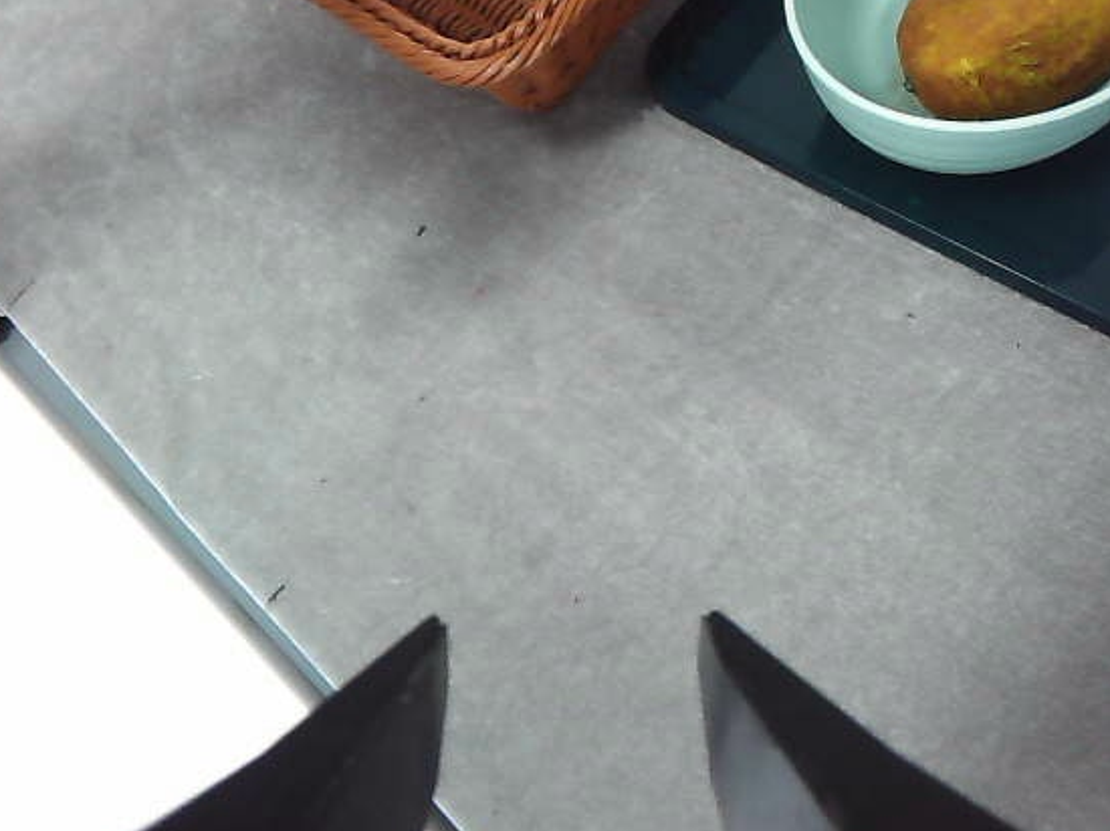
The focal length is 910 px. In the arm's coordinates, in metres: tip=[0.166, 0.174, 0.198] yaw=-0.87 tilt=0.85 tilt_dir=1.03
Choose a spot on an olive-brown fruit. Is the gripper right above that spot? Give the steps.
Olive-brown fruit: pixel (1022, 29)
Spot straight below the gripper: (764, 754)
Gap right in the image ~ 0.101 m
Gap up in the image ~ 0.204 m
Image right, in the arm's axes = (cos(yaw), sin(yaw)) = (cos(-0.87), sin(-0.87)) = (0.645, -0.764)
Image up, in the arm's axes = (-sin(yaw), cos(yaw)) = (0.764, 0.645)
Move = gap right * image right + gap up * image up = 0.101 * (0.645, -0.764) + 0.204 * (0.764, 0.645) = (0.221, 0.054) m
Goal = tip + move = (0.166, 0.174) + (0.221, 0.054) = (0.387, 0.228) m
Distance to move = sqrt(0.221**2 + 0.054**2) = 0.228 m
Lined up (within 0.02 m)? 0.228 >= 0.02, so no
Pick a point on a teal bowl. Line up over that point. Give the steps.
Teal bowl: pixel (915, 138)
Spot straight below the gripper: (764, 754)
Gap right in the image ~ 0.065 m
Gap up in the image ~ 0.170 m
Image right, in the arm's axes = (cos(yaw), sin(yaw)) = (cos(-0.87), sin(-0.87)) = (0.645, -0.764)
Image up, in the arm's axes = (-sin(yaw), cos(yaw)) = (0.764, 0.645)
Move = gap right * image right + gap up * image up = 0.065 * (0.645, -0.764) + 0.170 * (0.764, 0.645) = (0.172, 0.060) m
Goal = tip + move = (0.166, 0.174) + (0.172, 0.060) = (0.338, 0.234) m
Distance to move = sqrt(0.172**2 + 0.060**2) = 0.182 m
Lined up before moving (within 0.02 m)? 0.182 >= 0.02, so no
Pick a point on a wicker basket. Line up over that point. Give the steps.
Wicker basket: pixel (491, 9)
Spot straight below the gripper: (764, 754)
Gap right in the image ~ -0.093 m
Gap up in the image ~ 0.311 m
Image right, in the arm's axes = (cos(yaw), sin(yaw)) = (cos(-0.87), sin(-0.87)) = (0.645, -0.764)
Image up, in the arm's axes = (-sin(yaw), cos(yaw)) = (0.764, 0.645)
Move = gap right * image right + gap up * image up = -0.093 * (0.645, -0.764) + 0.311 * (0.764, 0.645) = (0.178, 0.272) m
Goal = tip + move = (0.166, 0.174) + (0.178, 0.272) = (0.344, 0.446) m
Distance to move = sqrt(0.178**2 + 0.272**2) = 0.325 m
Lined up before moving (within 0.02 m)? 0.325 >= 0.02, so no
